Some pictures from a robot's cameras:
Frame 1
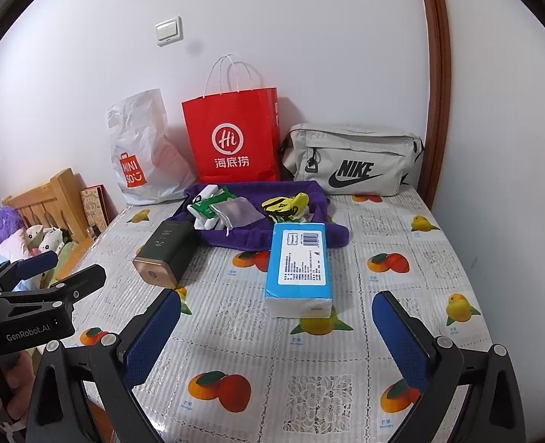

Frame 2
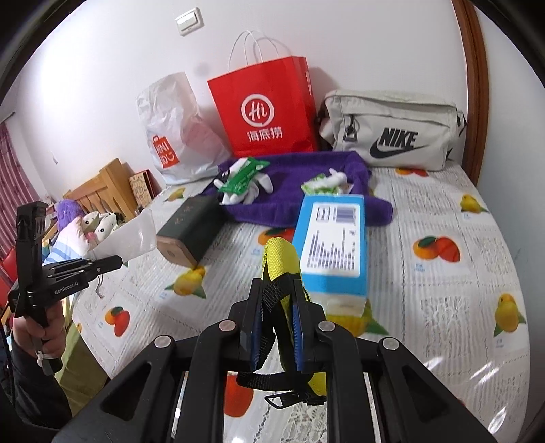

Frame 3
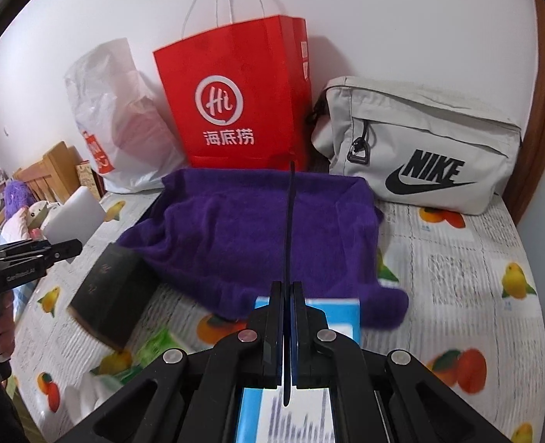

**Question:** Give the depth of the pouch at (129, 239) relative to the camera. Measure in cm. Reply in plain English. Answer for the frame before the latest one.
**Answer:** It's 22.7 cm away.

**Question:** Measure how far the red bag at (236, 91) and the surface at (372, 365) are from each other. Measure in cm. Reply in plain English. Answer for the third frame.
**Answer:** roughly 35.5 cm

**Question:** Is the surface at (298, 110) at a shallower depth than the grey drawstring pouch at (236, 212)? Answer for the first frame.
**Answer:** No

